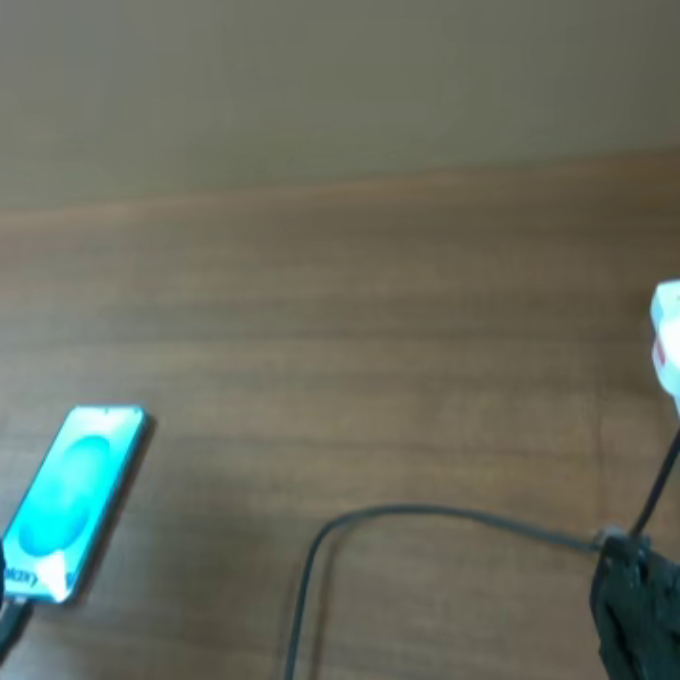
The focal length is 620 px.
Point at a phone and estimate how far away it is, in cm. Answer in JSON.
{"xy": [61, 520], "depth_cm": 40.5}
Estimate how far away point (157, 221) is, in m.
0.669
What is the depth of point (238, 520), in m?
0.389
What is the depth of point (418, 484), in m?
0.380
